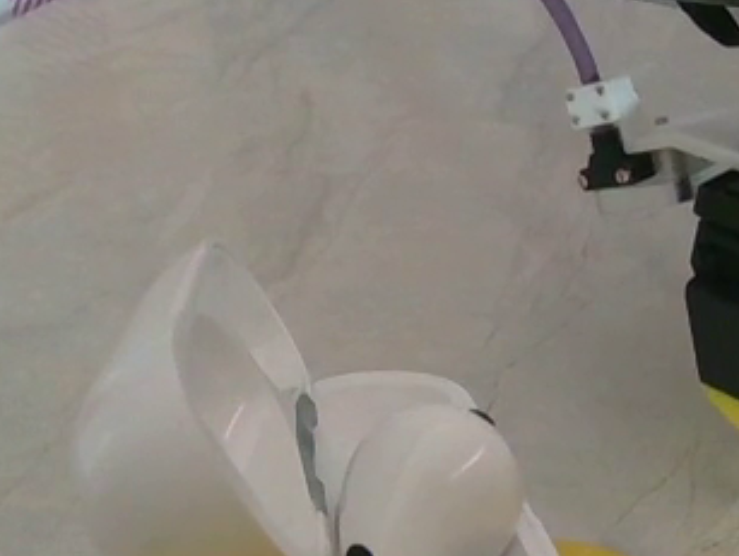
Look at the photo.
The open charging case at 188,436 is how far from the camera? around 0.062m
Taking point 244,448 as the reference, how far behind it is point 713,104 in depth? around 0.498m
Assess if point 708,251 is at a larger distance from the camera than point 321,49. no
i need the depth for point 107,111 around 0.583m
